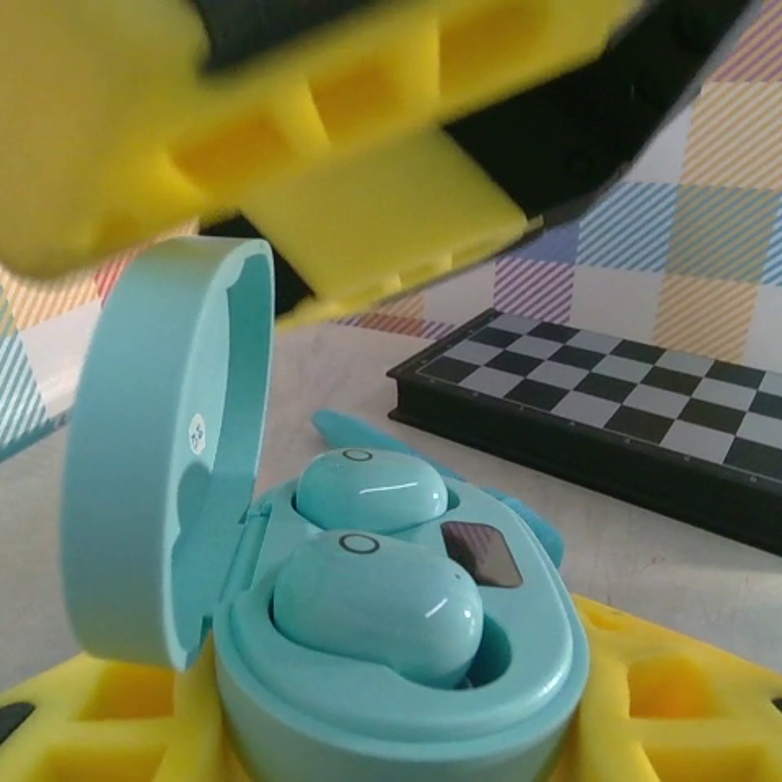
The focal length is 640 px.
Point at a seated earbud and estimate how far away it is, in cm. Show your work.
Pixel: (359, 595)
Edge pixels: (281, 570), (481, 634)
Apparent size = sqrt((481 - 281)**2 + (634 - 570)**2) = 210 px
Real size ~ 2.0 cm
Distance from the camera = focal length * real size / apparent size = 640 * 2.0 / 210 = 6.1 cm
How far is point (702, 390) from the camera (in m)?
0.493
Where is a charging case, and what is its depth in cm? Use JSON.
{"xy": [336, 717], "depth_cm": 5.1}
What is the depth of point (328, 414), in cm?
50.9
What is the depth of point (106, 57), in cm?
3.8
